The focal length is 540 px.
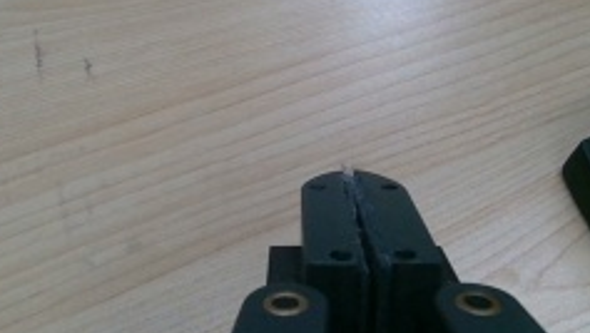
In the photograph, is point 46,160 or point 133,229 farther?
point 46,160

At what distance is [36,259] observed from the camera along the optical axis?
0.599 ft

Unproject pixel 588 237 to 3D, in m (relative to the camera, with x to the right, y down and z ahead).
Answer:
(0.101, 0.024, 0.185)

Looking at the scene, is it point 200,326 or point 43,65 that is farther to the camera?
point 43,65

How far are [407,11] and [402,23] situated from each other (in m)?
0.01

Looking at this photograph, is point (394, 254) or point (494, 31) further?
point (494, 31)

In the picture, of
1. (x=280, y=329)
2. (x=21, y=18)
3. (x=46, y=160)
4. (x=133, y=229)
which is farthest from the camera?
(x=21, y=18)

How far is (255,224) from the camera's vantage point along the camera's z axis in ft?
0.62

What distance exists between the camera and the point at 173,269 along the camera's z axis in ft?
0.59

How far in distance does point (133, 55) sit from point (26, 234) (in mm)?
99

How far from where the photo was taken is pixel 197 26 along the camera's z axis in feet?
0.86

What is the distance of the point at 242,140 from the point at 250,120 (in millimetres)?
11

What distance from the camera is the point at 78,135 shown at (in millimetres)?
219

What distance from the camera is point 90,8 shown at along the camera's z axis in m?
0.27

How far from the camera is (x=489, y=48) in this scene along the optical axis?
0.25 m

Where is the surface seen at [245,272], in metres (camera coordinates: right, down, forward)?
(-0.017, 0.035, 0.179)

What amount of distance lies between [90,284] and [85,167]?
0.169 feet

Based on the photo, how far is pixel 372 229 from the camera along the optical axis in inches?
3.49

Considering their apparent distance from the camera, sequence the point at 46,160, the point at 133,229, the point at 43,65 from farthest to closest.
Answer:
the point at 43,65 > the point at 46,160 > the point at 133,229

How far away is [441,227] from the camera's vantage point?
189 millimetres

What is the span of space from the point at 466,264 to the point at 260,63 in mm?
126

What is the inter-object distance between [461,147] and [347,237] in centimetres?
13.9

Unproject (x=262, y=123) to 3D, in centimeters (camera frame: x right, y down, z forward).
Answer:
(-1.3, -1.8, 22.2)
